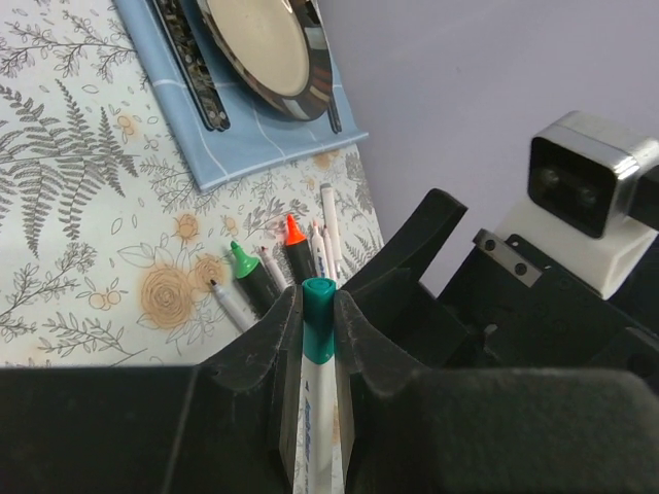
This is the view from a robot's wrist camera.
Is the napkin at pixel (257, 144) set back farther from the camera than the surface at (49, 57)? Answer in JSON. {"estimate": true}
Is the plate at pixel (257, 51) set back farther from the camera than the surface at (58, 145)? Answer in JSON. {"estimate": true}
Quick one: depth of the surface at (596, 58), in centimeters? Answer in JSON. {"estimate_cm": 46.6}
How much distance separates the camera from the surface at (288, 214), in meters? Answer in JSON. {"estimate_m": 0.393}
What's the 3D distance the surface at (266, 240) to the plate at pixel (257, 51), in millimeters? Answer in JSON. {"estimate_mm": 195}
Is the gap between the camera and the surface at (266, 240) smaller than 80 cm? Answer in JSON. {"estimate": true}
